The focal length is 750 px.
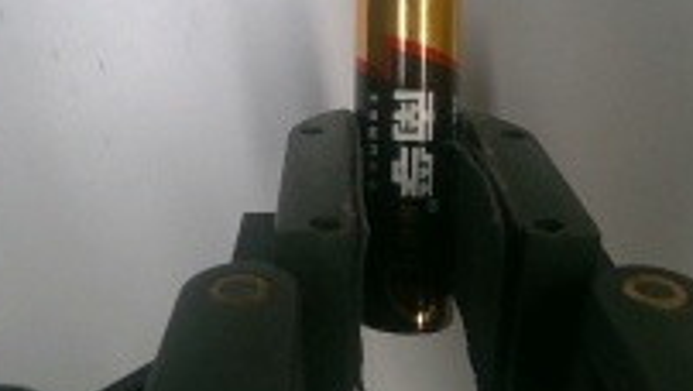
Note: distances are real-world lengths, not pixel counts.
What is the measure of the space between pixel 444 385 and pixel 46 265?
0.080 m

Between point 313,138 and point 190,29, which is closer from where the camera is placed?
point 313,138

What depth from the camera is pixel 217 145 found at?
0.453 ft

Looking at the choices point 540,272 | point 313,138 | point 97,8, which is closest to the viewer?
point 540,272

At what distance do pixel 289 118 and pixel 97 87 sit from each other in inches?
1.38

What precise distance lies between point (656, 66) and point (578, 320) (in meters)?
0.085

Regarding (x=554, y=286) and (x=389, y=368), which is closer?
(x=554, y=286)

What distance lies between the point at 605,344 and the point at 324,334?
0.027 metres

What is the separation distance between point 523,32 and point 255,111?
5.2 cm

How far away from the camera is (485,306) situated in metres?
0.079

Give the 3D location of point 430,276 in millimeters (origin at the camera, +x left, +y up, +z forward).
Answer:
(-10, -9, 85)

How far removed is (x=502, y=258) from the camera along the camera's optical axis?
75 mm

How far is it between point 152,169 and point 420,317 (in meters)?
0.070

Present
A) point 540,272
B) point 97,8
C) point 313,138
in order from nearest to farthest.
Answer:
point 540,272, point 313,138, point 97,8

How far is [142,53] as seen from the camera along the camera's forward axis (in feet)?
0.439

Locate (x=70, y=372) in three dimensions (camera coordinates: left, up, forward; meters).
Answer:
(0.053, -0.034, 0.144)

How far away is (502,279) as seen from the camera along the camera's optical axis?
7.5cm

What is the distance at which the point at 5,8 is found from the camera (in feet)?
0.427

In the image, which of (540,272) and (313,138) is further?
(313,138)

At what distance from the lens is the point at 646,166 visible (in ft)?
0.477

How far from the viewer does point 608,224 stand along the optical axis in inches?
5.79

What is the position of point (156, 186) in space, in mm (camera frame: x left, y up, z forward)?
(35, 2, 139)

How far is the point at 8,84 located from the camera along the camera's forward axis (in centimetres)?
13.3
